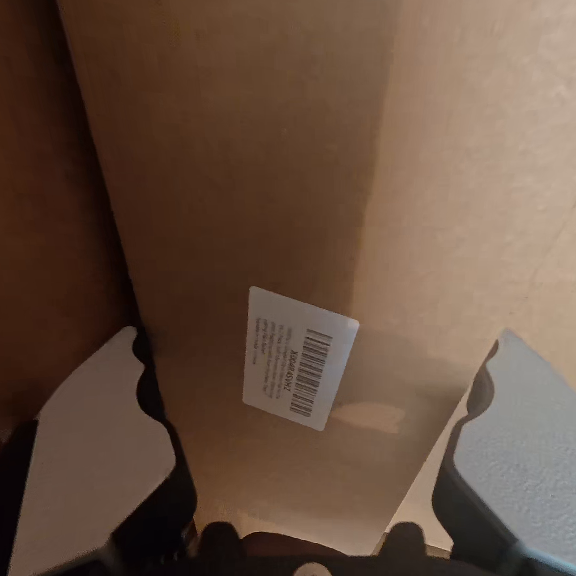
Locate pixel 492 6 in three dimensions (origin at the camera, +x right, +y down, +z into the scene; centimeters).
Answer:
(3.0, -3.9, 5.6)

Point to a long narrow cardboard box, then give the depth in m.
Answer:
(220, 143), 0.082 m

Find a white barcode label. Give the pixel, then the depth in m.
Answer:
(299, 357), 0.104 m

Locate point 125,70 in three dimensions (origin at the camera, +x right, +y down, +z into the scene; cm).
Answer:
(-3.1, -4.2, 8.2)

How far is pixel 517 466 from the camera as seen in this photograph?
6.2 cm

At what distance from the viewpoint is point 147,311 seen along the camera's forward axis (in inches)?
4.66

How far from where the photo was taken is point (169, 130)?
8.5 cm

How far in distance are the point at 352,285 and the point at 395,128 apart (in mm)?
34

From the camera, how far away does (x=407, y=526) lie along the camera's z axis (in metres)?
0.053

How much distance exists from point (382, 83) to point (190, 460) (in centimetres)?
16.3

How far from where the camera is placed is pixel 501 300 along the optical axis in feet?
0.247

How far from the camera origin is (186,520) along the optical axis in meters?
0.072

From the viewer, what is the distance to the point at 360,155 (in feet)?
0.237

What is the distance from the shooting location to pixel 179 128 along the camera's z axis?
0.083m
